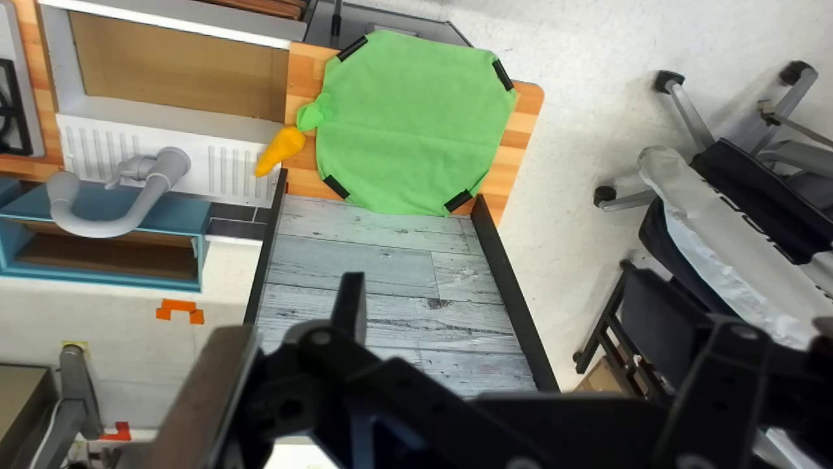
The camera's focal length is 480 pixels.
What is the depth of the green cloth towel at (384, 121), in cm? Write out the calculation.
Real span ≈ 31.4 cm
Endpoints: (305, 106), (498, 144)
Span in the image = √((498 − 305)² + (144 − 106)²) = 197 px
Depth = focal length × real span / span in the image = 480 × 31.4 / 197 = 76.5 cm
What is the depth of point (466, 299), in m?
0.679
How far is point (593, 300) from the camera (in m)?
1.767
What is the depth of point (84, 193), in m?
0.667
